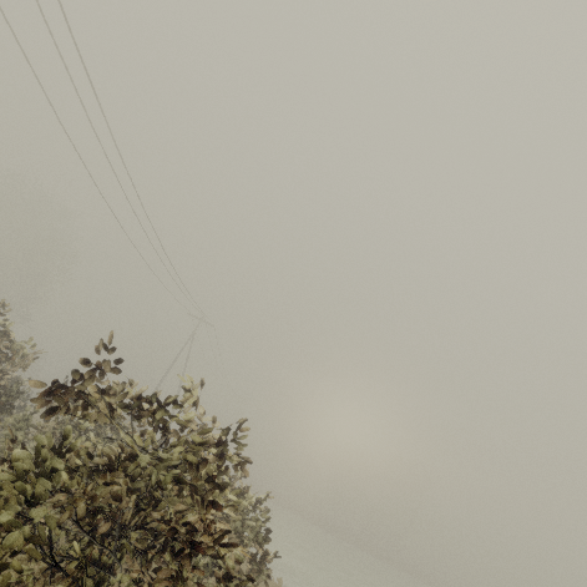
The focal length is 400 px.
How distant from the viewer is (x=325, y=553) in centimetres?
3435

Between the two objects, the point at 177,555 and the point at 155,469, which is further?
the point at 155,469

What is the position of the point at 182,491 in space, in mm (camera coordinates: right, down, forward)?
(-1511, 2671, 5507)

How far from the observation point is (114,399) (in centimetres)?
467

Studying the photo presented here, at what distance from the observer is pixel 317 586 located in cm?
1982

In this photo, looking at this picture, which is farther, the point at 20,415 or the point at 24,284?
the point at 24,284

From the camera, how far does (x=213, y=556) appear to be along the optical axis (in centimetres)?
495

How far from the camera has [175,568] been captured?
12.7 ft

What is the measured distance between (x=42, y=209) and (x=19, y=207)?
3343 millimetres

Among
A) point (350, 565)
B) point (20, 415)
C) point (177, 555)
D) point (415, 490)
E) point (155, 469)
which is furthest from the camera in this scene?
point (415, 490)

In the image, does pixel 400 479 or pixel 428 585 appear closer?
pixel 428 585

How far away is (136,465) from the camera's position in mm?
4335

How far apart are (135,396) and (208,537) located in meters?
1.90

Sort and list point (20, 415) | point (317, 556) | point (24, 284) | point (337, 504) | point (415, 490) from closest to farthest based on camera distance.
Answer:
1. point (20, 415)
2. point (317, 556)
3. point (24, 284)
4. point (415, 490)
5. point (337, 504)

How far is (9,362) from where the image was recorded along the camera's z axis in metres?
8.87

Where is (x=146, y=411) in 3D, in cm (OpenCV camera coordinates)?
(-177, 141, 483)

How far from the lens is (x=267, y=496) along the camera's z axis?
28.1 feet
